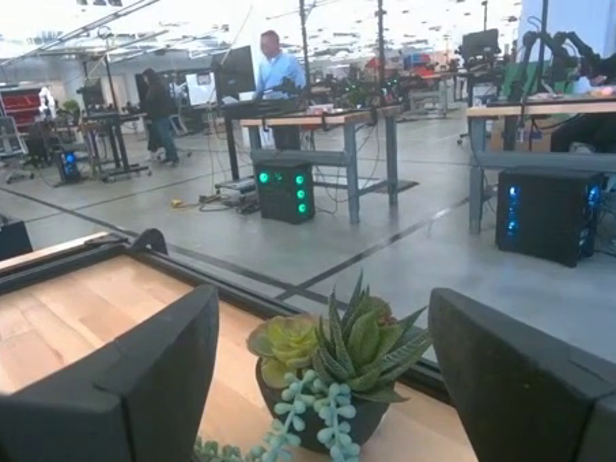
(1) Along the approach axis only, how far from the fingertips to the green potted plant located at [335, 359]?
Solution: Estimated 14.8 cm.
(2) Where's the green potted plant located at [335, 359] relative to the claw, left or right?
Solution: Right, that's it.
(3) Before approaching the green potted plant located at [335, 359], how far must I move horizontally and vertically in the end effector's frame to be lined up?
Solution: It's 2.4 cm to the right and 11.7 cm down in the gripper's frame.
